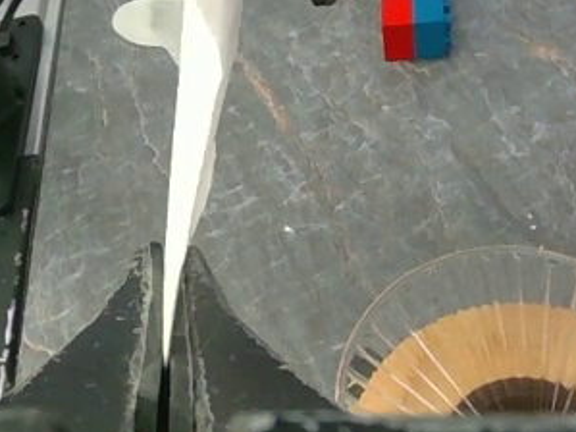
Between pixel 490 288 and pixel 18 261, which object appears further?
pixel 18 261

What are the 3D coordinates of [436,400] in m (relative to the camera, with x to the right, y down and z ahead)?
(0.052, 0.066, 0.315)

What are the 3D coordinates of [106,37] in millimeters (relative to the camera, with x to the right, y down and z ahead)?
(-140, -137, 623)

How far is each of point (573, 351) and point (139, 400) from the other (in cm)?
26.5

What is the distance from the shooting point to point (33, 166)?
0.55 m

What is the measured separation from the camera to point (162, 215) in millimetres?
509

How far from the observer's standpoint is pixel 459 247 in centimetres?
46.7

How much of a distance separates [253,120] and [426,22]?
0.12 metres

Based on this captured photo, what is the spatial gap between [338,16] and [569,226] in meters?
0.23

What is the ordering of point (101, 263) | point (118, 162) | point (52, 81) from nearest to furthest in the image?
point (101, 263)
point (118, 162)
point (52, 81)

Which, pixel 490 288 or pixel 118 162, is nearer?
pixel 490 288

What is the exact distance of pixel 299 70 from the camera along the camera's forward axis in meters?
0.57

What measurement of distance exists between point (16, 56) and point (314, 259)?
0.30 m

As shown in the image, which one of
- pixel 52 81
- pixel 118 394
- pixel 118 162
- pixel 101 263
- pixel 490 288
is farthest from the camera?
pixel 52 81

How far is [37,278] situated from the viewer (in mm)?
495

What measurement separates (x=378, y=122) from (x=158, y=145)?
0.14 meters

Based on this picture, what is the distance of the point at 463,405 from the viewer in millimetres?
313

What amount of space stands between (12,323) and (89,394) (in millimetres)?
423

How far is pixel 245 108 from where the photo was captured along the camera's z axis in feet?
1.81

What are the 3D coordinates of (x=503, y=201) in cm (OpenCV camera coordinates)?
(11.7, -0.9, 47.9)

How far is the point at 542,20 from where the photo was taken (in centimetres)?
55.8

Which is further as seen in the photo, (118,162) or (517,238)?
(118,162)

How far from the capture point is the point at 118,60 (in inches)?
23.78
